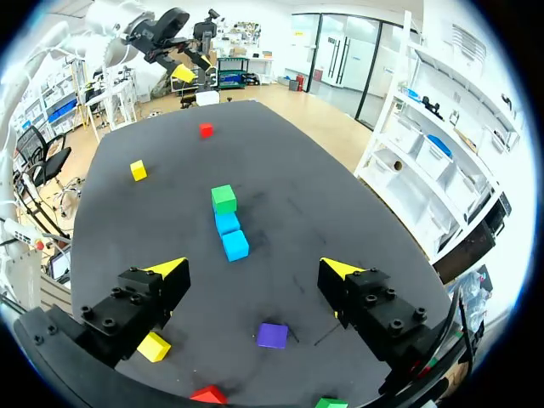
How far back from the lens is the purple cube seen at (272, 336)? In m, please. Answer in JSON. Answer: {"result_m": 0.158}
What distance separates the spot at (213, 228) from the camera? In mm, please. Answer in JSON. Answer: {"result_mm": 284}
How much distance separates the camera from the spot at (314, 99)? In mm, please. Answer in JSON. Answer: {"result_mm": 3401}
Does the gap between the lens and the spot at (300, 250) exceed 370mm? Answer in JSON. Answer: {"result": false}
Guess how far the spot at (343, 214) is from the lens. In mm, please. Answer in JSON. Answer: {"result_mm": 331}
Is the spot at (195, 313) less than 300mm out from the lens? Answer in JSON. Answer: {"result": true}
